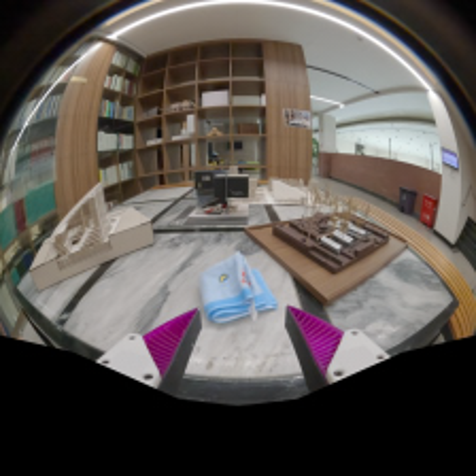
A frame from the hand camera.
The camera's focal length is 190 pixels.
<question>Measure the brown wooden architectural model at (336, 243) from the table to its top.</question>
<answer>I'd say 0.053 m.</answer>
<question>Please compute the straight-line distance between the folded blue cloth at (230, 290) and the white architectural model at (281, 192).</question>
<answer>Roughly 0.982 m.</answer>
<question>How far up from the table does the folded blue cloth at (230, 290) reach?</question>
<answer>It's 0.076 m tall.</answer>
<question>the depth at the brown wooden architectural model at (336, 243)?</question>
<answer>I'd estimate 0.517 m.</answer>
